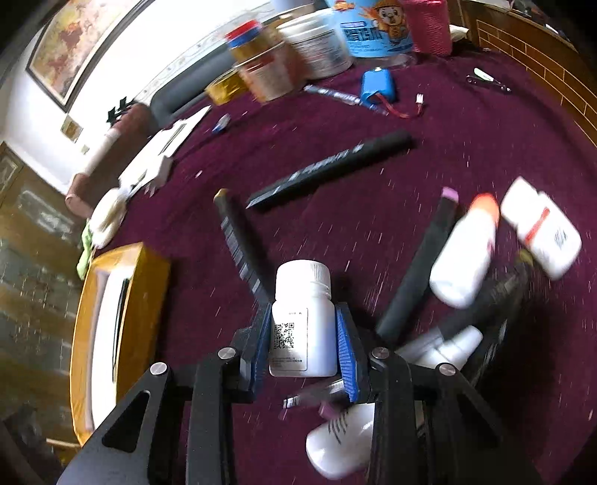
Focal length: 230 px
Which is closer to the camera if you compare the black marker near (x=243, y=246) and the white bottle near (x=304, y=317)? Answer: white bottle
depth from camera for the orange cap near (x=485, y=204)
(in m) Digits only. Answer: 0.095
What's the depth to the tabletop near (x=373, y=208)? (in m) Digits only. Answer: 0.146
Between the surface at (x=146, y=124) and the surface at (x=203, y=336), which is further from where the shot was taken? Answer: surface at (x=146, y=124)
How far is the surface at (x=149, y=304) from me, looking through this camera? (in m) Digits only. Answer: 0.177
